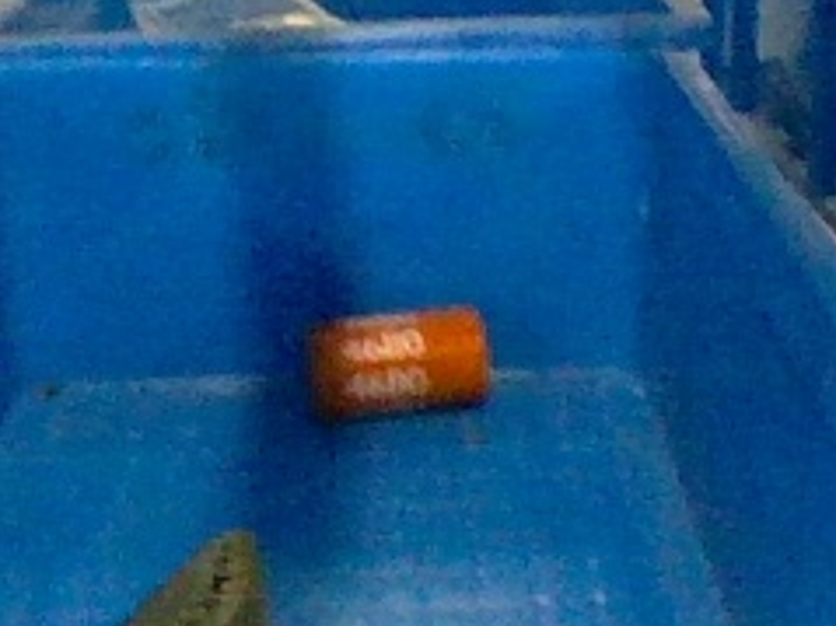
Test: the stubby orange cylindrical cap at pixel (x=383, y=361) width greater than 57 mm?
=> No.
Measure longest side of the stubby orange cylindrical cap at pixel (x=383, y=361). Tell me briefly.
=> Estimated 78 mm.
The blue crate at pixel (x=645, y=606) or the stubby orange cylindrical cap at pixel (x=383, y=361): which one is nearer the camera? Tell me briefly.
=> The blue crate sits closer.
